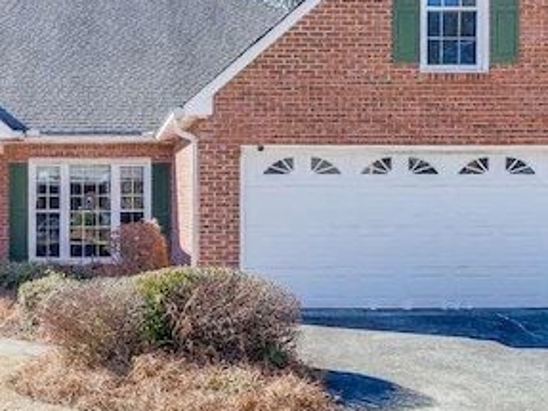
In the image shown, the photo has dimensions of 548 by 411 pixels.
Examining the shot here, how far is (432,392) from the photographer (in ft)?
25.4

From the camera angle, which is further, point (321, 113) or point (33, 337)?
point (321, 113)

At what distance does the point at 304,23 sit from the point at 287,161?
2024 mm

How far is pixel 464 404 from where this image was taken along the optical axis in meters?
7.39

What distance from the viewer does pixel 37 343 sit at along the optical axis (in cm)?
960

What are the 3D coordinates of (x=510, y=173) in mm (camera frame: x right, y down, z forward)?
(3443, -490, 12260)

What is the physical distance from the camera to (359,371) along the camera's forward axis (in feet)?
27.8

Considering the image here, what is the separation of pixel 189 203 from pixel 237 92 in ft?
6.26

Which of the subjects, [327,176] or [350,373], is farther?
[327,176]

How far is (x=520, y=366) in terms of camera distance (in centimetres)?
895

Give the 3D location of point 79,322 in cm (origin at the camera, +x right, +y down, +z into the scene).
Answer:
(-195, 117, 768)

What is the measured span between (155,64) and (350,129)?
6142 millimetres

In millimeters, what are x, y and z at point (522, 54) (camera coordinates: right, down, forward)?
(3544, -2199, 12000)

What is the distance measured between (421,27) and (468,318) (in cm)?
421

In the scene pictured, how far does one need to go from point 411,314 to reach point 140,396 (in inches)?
227

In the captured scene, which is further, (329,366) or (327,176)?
(327,176)

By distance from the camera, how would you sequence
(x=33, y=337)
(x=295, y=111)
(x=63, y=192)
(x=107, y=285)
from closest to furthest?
1. (x=107, y=285)
2. (x=33, y=337)
3. (x=295, y=111)
4. (x=63, y=192)

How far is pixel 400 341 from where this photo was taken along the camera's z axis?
10068 millimetres

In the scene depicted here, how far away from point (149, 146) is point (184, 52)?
3015 millimetres

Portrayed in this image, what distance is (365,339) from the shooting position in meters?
10.1

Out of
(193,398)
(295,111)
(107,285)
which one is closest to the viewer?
(193,398)

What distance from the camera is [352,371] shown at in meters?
8.46

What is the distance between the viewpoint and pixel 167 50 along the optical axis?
16.8 meters
